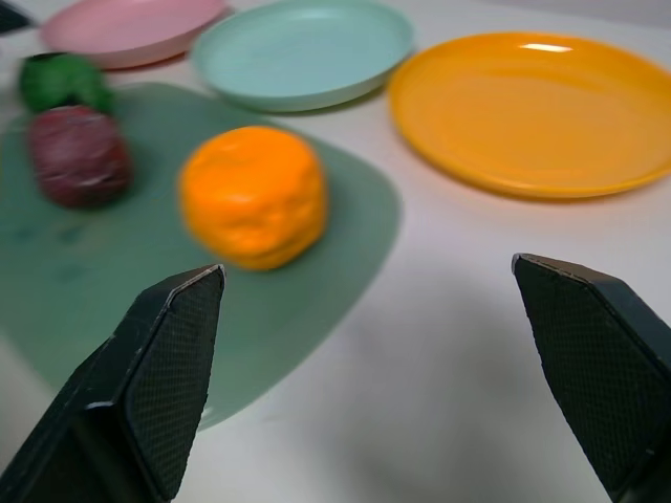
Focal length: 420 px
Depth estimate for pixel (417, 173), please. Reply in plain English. The depth is 25.9 cm.
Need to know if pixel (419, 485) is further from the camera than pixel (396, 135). No
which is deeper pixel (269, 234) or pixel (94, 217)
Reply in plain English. Pixel (94, 217).
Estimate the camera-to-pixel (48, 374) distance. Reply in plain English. Somewhere near 18.3 cm.
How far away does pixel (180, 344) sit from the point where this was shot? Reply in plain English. 7.3 cm from the camera.
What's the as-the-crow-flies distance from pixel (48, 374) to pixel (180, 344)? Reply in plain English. About 15.4 cm.
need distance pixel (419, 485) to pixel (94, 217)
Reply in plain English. The distance is about 23.0 cm.
